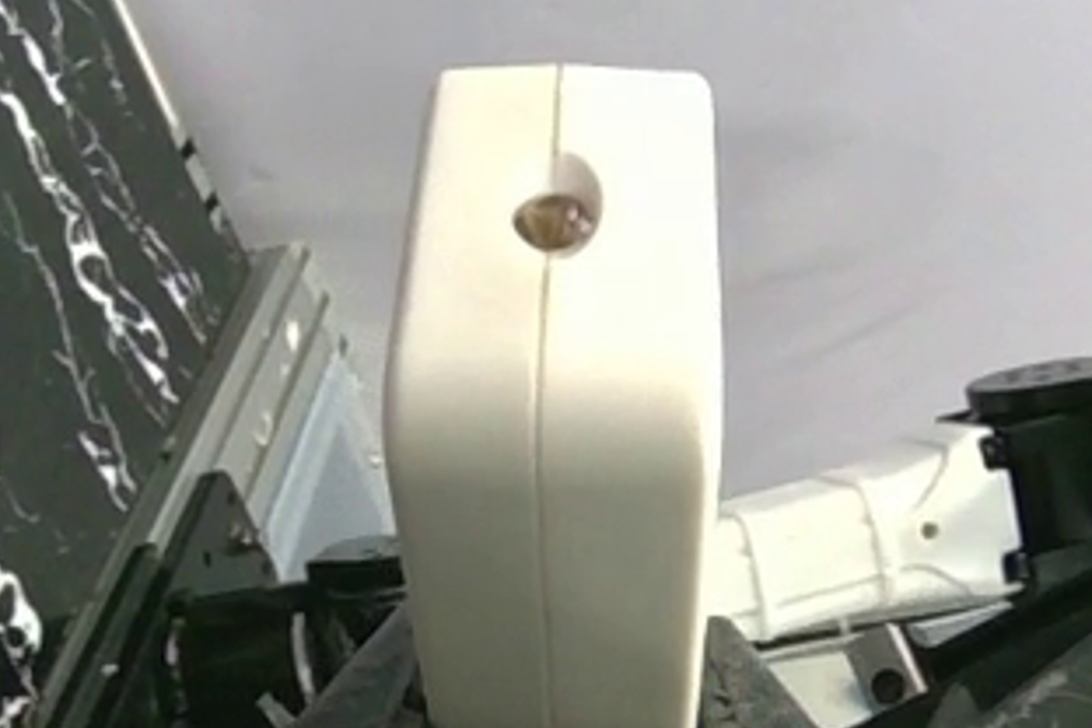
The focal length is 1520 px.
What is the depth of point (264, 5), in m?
0.727
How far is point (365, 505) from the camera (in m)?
0.842
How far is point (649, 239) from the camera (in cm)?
8.9
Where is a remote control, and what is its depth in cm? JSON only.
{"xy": [554, 470], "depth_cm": 8.5}
